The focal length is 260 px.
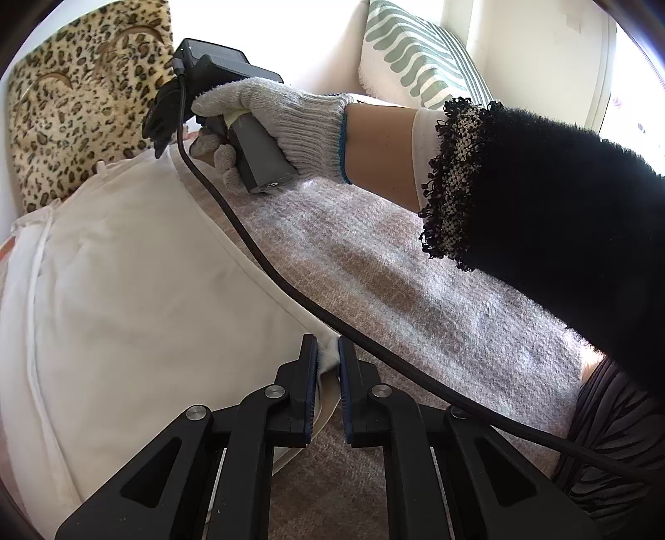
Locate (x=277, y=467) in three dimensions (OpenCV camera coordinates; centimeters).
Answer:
(-2.2, 8.3, 8.7)

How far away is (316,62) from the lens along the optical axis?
518mm

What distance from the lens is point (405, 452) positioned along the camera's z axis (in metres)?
0.05

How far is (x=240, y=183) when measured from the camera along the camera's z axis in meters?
0.18

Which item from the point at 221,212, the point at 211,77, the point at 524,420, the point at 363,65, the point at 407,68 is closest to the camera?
the point at 524,420

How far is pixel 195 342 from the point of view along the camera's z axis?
124mm

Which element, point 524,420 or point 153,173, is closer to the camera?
point 524,420

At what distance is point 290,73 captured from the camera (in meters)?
0.50

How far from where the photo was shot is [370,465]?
92 mm

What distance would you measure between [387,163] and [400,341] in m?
0.10

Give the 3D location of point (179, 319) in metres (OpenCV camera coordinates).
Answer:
(-0.088, 0.026, 0.131)

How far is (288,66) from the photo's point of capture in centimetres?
48.4

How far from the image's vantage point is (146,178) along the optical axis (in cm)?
24.0

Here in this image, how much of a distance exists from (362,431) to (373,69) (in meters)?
0.81

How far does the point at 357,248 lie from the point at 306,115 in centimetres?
9.9

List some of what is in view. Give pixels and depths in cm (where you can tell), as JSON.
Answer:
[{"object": "striped green-and-white pillow", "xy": [412, 54]}, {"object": "black cable", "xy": [291, 291]}, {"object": "white camisole", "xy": [137, 291], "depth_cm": 13.9}]

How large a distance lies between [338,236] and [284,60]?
23.24 inches

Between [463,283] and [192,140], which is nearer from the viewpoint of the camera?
[463,283]
